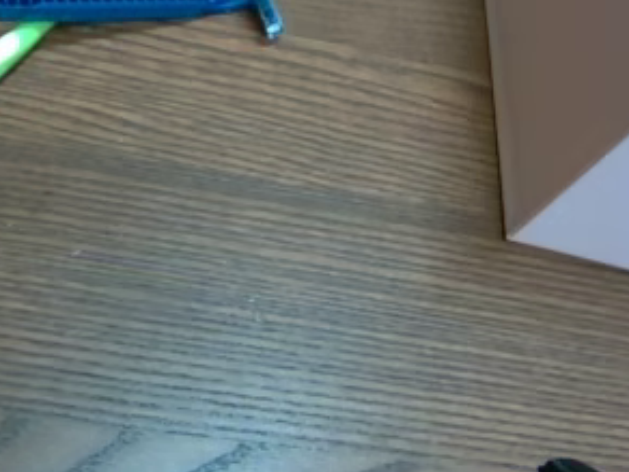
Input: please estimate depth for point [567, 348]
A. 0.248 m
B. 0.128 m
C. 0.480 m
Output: A
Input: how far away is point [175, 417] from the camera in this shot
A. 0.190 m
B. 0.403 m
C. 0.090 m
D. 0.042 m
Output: A
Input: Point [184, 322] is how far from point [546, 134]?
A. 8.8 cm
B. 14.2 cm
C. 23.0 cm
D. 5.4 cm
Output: B
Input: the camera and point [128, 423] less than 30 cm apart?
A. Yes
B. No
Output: A
